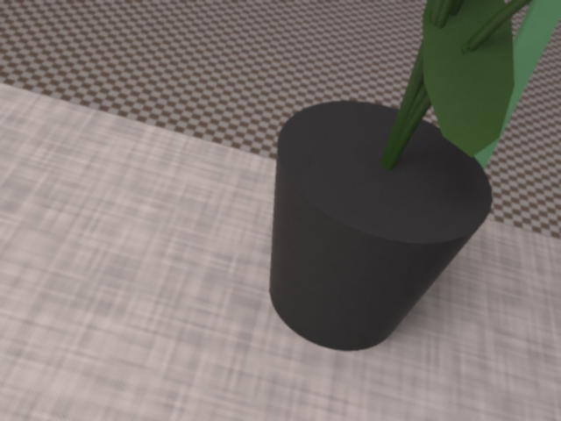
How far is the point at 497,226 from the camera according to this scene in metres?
0.396

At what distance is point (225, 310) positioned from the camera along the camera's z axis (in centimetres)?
31.4

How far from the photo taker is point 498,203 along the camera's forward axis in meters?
1.934

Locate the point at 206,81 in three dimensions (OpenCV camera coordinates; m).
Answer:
(-0.200, -0.350, 2.065)

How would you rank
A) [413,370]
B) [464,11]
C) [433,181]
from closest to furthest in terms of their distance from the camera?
[464,11], [433,181], [413,370]

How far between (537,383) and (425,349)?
0.049 meters

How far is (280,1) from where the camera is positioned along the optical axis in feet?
8.264

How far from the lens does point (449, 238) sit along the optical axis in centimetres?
26.1

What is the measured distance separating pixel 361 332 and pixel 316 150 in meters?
0.075

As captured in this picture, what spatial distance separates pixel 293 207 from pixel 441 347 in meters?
0.103

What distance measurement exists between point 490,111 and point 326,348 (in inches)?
4.78

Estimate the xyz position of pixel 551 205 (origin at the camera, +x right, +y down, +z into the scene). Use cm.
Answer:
(70.2, -1.2, 197.6)

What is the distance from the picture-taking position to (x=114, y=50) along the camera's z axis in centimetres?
208.0

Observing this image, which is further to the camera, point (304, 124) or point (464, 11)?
point (304, 124)

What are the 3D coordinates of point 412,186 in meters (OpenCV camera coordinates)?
(0.048, -0.009, 0.278)

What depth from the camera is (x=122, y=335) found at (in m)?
0.294

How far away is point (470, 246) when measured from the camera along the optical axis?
379 mm

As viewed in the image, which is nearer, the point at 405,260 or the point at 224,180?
the point at 405,260

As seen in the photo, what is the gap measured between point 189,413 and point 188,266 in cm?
7.3

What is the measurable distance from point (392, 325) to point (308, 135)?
8.4 centimetres

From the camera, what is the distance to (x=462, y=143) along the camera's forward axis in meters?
0.238

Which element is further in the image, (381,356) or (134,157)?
(134,157)

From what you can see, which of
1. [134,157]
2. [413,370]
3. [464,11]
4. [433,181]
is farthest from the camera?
[134,157]
